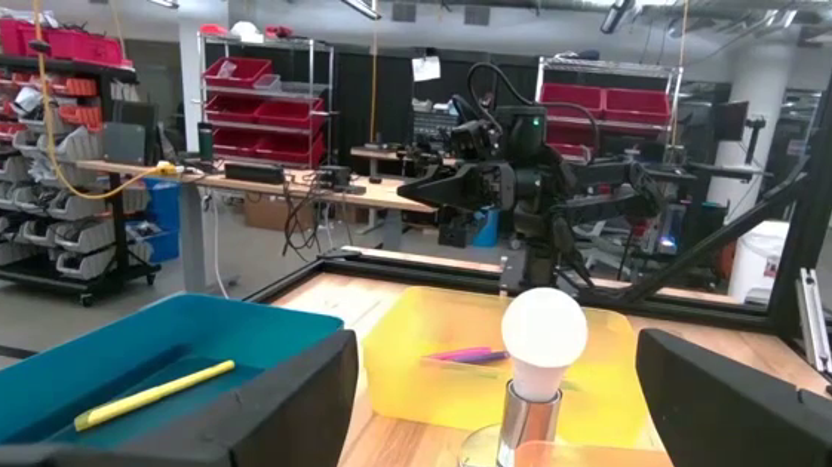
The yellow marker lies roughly forty-two centimetres from the fingertips.
